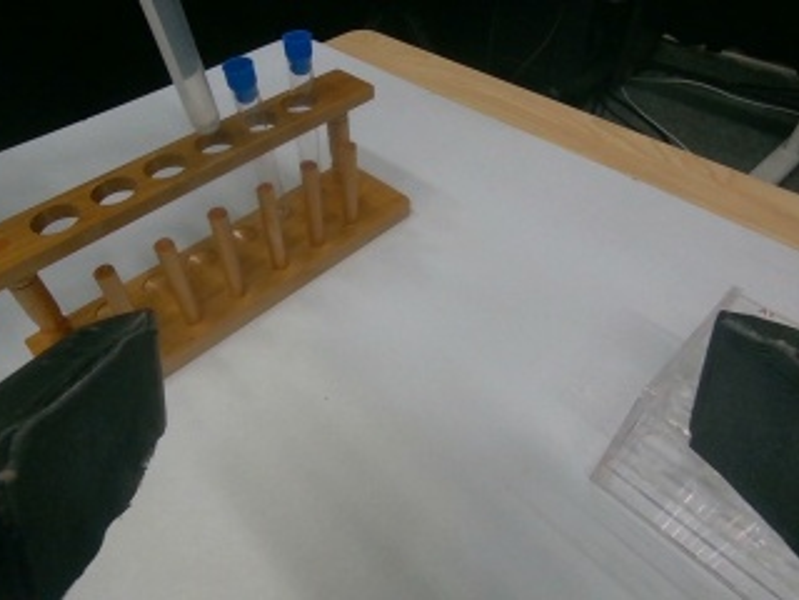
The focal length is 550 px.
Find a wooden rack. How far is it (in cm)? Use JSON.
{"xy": [215, 281], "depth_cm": 32.4}
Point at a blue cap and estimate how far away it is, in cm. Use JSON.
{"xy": [238, 68], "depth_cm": 27.7}
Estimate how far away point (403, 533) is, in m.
0.235
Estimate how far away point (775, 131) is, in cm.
154.5
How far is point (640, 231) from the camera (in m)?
0.363
